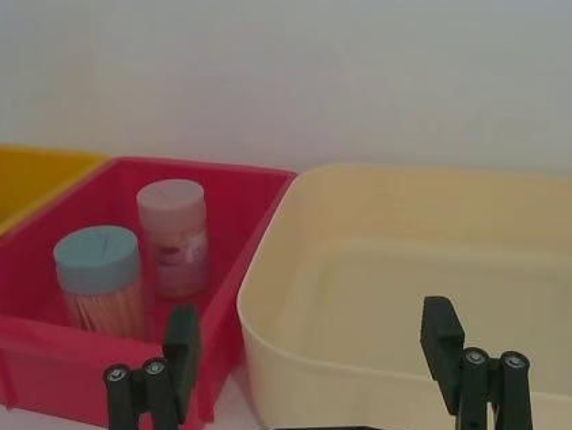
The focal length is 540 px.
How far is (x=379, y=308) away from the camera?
0.40 meters

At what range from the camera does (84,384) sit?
28.4cm

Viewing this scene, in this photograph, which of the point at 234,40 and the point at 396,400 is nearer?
the point at 396,400

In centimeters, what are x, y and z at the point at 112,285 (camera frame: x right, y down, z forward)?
(-10.0, 4.0, 30.8)

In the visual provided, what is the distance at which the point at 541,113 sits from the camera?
42.0cm

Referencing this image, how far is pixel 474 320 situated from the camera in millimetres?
385

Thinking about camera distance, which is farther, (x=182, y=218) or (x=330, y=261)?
(x=330, y=261)

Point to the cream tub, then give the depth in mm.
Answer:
(503, 279), 422 mm

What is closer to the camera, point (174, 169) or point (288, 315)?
point (288, 315)

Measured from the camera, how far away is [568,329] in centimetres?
37.1

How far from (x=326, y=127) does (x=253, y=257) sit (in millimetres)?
210

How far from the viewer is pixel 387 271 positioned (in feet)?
1.43

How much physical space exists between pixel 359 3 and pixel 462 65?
0.313 feet

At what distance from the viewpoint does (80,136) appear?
1.830ft

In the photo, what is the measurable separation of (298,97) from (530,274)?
243 mm

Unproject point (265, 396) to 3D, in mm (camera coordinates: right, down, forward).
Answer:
(-10, 90, 269)

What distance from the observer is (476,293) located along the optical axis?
0.41m

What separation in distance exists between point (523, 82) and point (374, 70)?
11.7 cm
